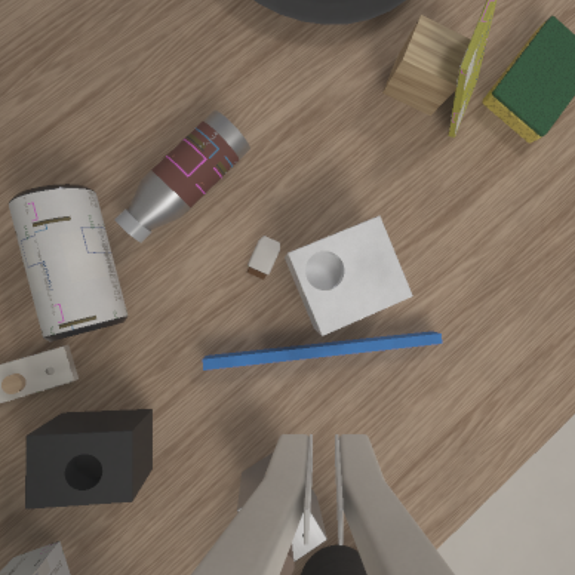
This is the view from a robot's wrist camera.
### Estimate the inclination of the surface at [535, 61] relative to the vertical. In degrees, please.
90 deg

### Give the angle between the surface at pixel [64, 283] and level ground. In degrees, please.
7 deg

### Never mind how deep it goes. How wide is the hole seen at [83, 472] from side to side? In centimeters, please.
2.8 centimetres

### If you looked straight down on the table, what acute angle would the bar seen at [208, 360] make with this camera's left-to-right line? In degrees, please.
5 deg

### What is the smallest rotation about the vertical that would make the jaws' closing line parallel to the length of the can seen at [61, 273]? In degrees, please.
75 deg

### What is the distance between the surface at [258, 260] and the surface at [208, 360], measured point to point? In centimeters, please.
10.4 centimetres

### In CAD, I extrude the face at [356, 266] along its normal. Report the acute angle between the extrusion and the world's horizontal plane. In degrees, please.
90 deg

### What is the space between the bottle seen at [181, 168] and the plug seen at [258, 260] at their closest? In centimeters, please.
6.5 centimetres

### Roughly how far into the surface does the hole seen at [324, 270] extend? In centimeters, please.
1.5 centimetres

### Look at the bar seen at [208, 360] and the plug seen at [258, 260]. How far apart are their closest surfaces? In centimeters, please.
6.7 centimetres

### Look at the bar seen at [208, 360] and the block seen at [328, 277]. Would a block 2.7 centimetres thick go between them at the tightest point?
no

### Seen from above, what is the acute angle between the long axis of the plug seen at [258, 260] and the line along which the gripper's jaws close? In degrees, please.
66 deg

